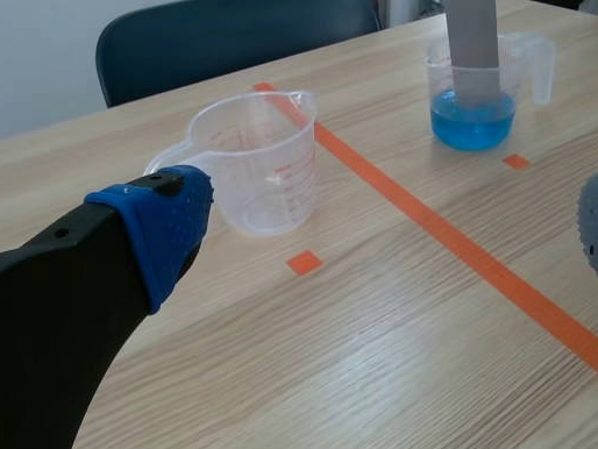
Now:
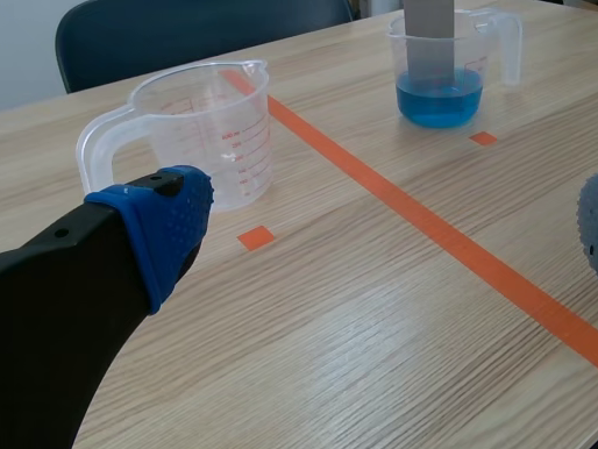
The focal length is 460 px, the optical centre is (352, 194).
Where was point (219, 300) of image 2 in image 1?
[275, 325]
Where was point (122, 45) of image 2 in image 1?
[159, 58]
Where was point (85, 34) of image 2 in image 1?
[124, 47]
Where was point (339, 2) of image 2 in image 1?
[366, 11]
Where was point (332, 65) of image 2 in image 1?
[363, 80]
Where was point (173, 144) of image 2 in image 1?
[230, 178]
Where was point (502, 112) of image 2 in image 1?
[532, 133]
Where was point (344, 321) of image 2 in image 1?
[393, 348]
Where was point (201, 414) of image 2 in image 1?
[269, 436]
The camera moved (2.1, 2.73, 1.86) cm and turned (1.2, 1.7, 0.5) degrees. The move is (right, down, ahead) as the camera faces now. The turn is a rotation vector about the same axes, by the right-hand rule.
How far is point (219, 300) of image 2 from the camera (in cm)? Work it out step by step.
In image 1: (275, 325)
Lens distortion: small
With the camera's turn undone = (275, 325) rotated by (-1.2, -1.7, -0.5) degrees = (262, 337)
Disparity in x = 262 - 219 = 43 px
Pixels from centre = 262 - 352 = -90 px
Depth = (focal length * move right - pixels from centre * move ahead) / disparity = (460 * 2.1 - (-90) * 1.86) / 43 = (966 - (-167.4)) / 43 = 1133.4 / 43 = 26.4 cm
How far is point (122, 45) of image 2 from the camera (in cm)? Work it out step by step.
In image 1: (159, 58)
Lens distortion: small
With the camera's turn undone = (159, 58) rotated by (-1.2, -1.7, -0.5) degrees = (143, 68)
Disparity in y = 68 - 45 = 23 px
Pixels from centre = 68 - 194 = -126 px
Depth = (focal length * move down - pixels from centre * move ahead) / disparity = (460 * 2.73 - (-126) * 1.86) / 23 = (1255.8 - (-234.36)) / 23 = 1490.16 / 23 = 64.8 cm
